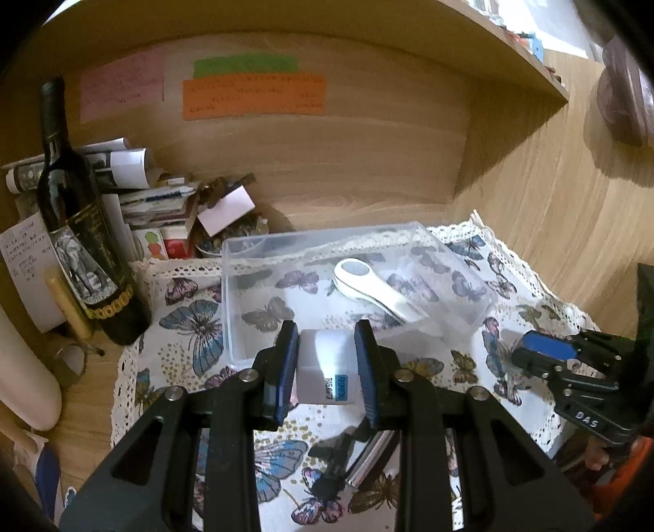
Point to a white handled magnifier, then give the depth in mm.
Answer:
[374, 287], 281 mm

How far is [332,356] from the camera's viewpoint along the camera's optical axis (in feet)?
0.348

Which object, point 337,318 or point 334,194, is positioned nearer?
point 337,318

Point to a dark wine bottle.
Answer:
(77, 229)

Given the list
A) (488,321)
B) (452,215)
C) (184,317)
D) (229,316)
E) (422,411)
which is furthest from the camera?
(452,215)

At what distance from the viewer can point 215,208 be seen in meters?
0.290

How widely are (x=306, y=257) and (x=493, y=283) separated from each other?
1.007ft

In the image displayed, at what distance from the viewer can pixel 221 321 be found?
0.254 meters

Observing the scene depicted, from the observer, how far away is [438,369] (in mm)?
228

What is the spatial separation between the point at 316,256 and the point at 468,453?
12.32 inches

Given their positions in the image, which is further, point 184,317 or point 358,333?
point 184,317

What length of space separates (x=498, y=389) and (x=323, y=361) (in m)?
0.232

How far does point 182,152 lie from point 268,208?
0.165m

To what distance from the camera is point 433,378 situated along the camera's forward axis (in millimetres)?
219

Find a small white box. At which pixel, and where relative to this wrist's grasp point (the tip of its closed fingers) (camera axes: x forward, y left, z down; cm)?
(327, 375), offset (-2.9, 0.0, 1.3)

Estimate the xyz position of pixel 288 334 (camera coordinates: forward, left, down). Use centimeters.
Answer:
(10.3, 1.6, 3.0)

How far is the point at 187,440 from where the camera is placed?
0.050m

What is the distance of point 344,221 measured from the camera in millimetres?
456

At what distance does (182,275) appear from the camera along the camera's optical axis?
0.274 metres

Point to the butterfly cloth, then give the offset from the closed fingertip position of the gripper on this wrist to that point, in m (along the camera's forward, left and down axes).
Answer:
(192, 327), offset (0.106, 0.144, 0.033)

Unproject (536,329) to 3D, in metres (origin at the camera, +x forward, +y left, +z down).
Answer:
(0.253, -0.295, 0.092)
